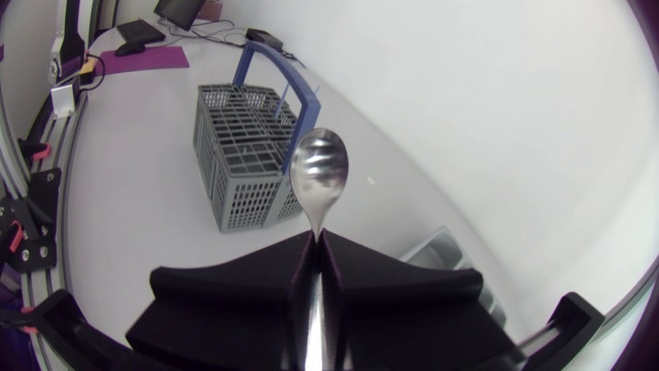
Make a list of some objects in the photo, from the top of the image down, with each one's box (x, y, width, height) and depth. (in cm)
1. black power adapter: [245, 28, 38, 25]; 106.3 cm
2. gray plastic cutlery basket: [194, 41, 126, 191]; 28.3 cm
3. purple mouse pad: [95, 46, 94, 30]; 61.5 cm

